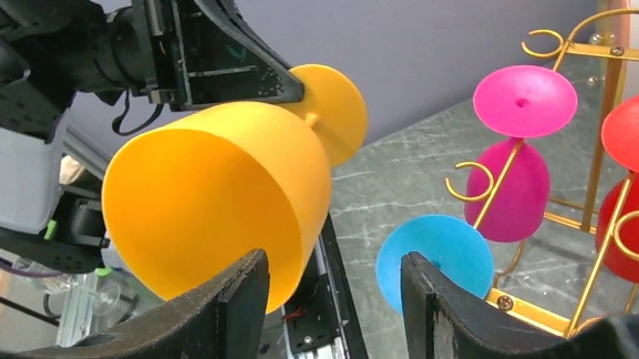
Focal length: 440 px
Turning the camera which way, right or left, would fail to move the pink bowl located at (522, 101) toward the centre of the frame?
left
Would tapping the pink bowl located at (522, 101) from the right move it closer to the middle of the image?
yes
